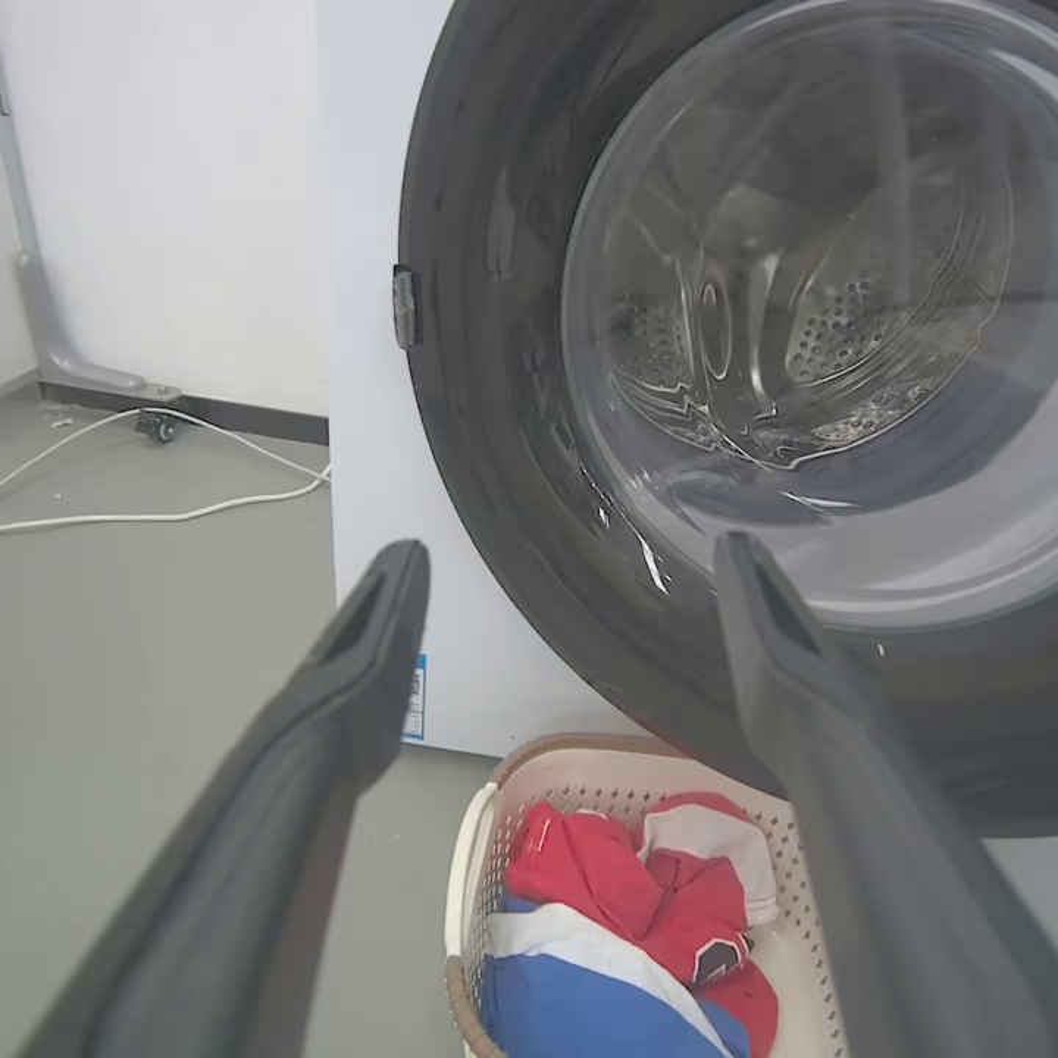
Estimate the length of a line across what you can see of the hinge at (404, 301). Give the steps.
Physical size: about 4.8 cm
Edge pixels: (400, 263), (409, 348)
Size in pixels = sqrt((409 - 400)^2 + (348 - 263)^2) = 85 px
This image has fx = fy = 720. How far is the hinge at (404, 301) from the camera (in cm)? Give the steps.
Depth = focal length * physical size / size in pixels = 720 * 4.8 / 85 = 40.7 cm
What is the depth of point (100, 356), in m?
1.14
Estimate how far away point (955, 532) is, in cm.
50.9
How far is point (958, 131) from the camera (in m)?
0.40
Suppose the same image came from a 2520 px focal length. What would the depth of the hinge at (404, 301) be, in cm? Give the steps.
Depth = focal length * physical size / size in pixels = 2520 * 4.8 / 85 = 142.3 cm
